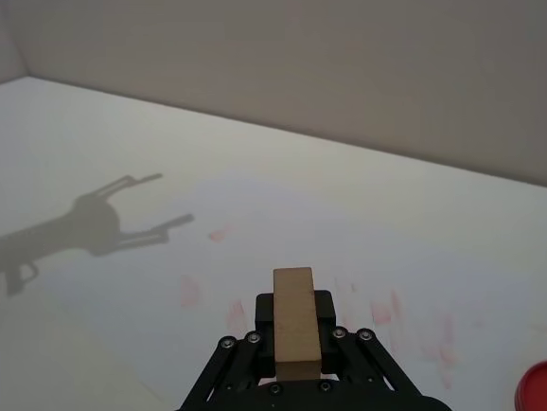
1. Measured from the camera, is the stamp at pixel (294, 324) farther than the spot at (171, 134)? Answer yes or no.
no
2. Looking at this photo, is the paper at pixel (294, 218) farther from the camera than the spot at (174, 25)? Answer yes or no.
no
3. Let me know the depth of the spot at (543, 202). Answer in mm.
312 mm
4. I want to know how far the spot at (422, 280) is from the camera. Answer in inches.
10.2 in
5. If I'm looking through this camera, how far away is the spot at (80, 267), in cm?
29.5 cm
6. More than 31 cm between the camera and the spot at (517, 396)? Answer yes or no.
no
